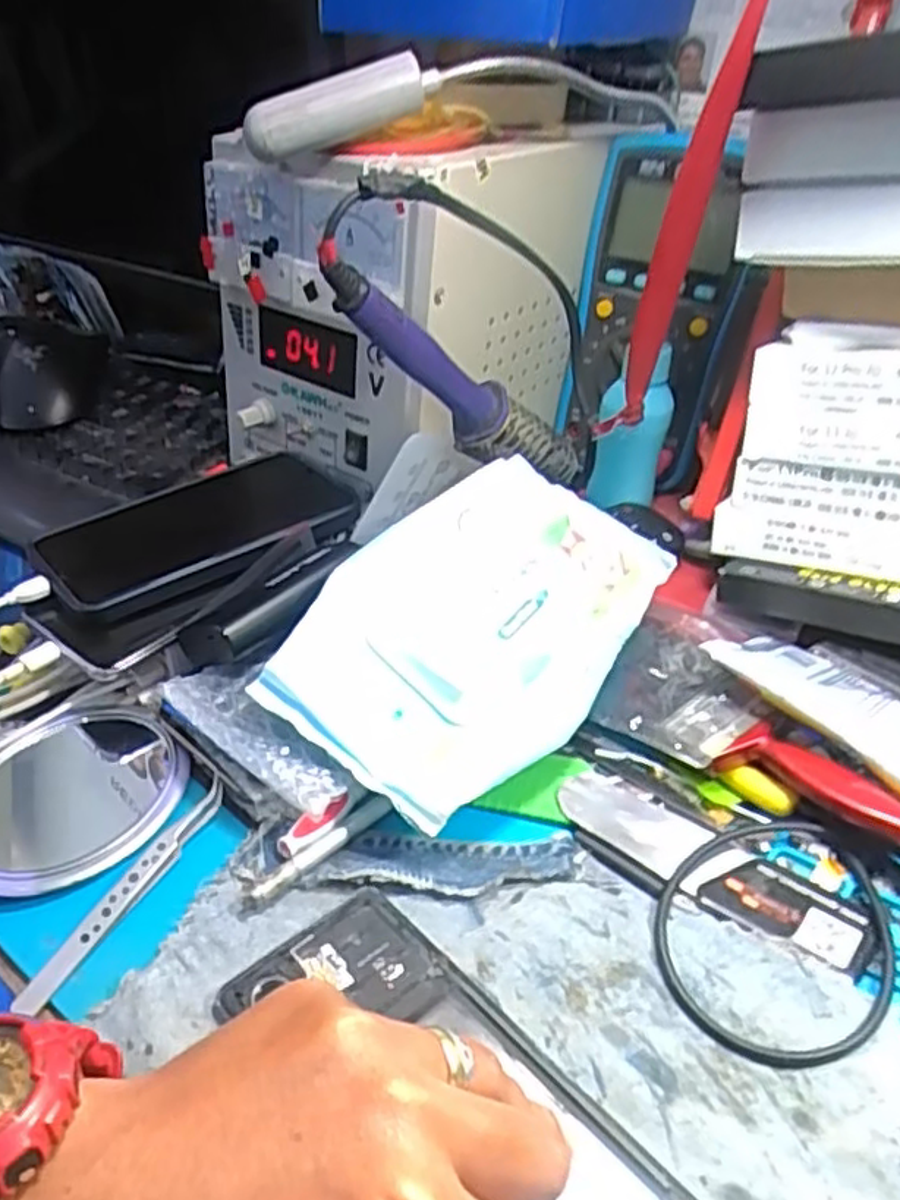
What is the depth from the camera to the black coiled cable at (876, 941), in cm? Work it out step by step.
Edge pixels: (778, 820), (778, 1070)
Real size across the line of sight ≈ 8.9 cm
Size in the image = 1070 - 820 = 250 px
Focal length ≈ 880 px
Distance from the camera = focal length * real size / size in the image = 880 * 8.9 / 250 = 31.3 cm
